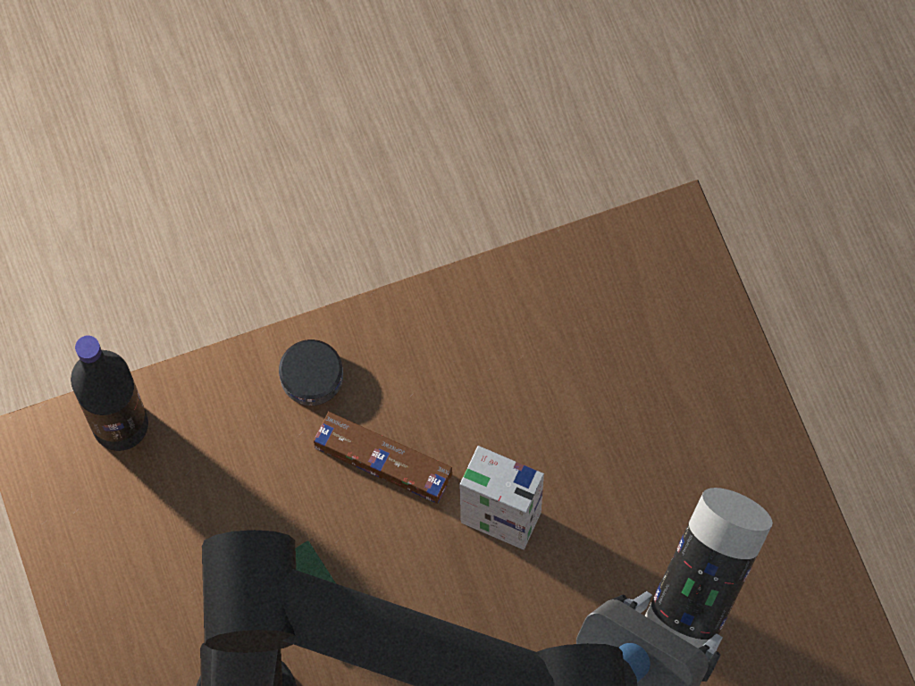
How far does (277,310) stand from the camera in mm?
4473

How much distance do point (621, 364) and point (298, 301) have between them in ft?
3.83

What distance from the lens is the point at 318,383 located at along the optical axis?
338.7cm

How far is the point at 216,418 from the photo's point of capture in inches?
134.21

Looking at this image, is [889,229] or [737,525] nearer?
[737,525]

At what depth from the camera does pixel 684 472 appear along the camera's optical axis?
3376mm

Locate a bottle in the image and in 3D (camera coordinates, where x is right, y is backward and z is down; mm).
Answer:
(108, 396), at (-440, -3210, 67)

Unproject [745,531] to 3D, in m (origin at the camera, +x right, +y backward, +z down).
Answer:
(0.330, -2.913, 0.215)

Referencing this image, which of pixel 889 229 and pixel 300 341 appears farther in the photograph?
pixel 889 229

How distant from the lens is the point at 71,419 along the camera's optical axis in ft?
11.19

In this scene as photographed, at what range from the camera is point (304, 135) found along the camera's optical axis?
458.9cm

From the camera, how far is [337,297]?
448.0 centimetres

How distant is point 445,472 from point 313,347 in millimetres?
249

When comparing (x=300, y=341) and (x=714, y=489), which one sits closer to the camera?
(x=714, y=489)

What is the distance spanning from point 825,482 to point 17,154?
1838 mm

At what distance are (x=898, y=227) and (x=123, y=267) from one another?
1376mm

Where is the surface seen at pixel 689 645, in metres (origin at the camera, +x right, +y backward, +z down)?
(0.263, -2.887, 0.343)

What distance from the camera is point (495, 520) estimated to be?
10.732 ft

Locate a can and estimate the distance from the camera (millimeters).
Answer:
[311, 372], 3393 millimeters
